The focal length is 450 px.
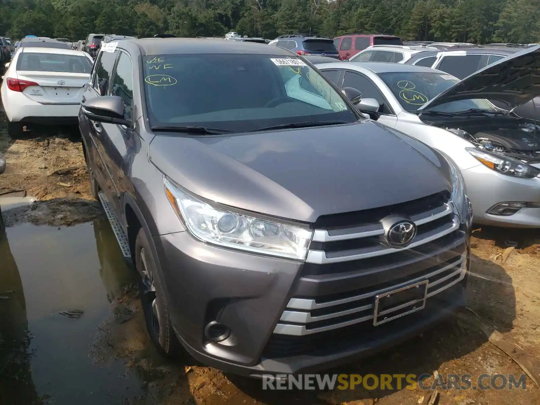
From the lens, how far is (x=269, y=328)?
204 centimetres

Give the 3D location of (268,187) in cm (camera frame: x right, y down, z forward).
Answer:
(-1, -7, 219)

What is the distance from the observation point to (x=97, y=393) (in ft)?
8.30

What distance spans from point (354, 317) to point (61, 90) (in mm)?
7192

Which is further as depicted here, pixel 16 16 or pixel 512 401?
pixel 16 16

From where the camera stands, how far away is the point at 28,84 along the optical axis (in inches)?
295

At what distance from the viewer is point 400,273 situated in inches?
86.0

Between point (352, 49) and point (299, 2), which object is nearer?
point (352, 49)

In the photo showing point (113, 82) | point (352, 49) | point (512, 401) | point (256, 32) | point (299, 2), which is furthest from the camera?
point (299, 2)

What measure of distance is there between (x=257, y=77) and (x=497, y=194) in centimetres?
236

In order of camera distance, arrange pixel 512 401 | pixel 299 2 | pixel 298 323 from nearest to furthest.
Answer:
1. pixel 298 323
2. pixel 512 401
3. pixel 299 2

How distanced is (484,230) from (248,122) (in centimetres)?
299

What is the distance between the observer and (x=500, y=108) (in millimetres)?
5398

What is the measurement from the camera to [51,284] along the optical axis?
366 centimetres

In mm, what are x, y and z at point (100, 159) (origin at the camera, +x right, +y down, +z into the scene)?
(-1495, -382, 3992)

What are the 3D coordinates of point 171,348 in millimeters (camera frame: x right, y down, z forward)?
(-552, 824, 2551)

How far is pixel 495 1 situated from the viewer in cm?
3884

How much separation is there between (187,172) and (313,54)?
1489cm

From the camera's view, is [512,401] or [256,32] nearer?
[512,401]

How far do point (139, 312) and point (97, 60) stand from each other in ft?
10.3

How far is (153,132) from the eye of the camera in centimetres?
282

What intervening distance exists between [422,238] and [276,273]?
2.59 feet

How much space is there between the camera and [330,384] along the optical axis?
100 inches
